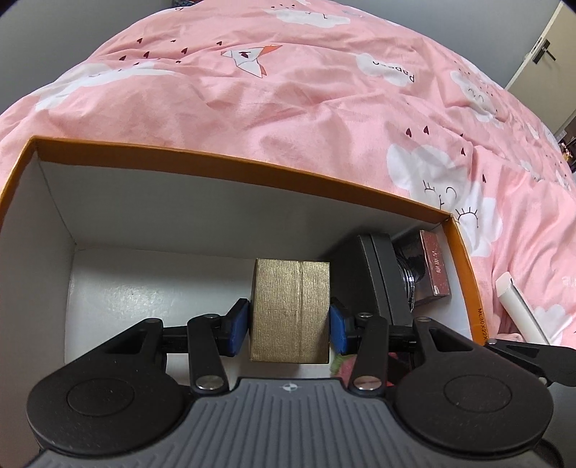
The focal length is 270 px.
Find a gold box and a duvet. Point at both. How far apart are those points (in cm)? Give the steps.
Gold box: at (289, 306), depth: about 13.5 cm
Duvet: at (288, 90), depth: about 30.5 cm
Gap across the image: about 22.6 cm
Depth gap = 30.5 - 13.5 = 17.0 cm
Total distance = sqrt(gap across the image^2 + depth gap^2) = sqrt(22.6^2 + 17.0^2) = 28.3 cm
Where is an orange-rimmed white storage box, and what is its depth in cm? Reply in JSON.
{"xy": [215, 158], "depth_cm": 11.9}
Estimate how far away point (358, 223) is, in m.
0.197
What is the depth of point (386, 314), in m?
0.180
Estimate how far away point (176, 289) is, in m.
0.188
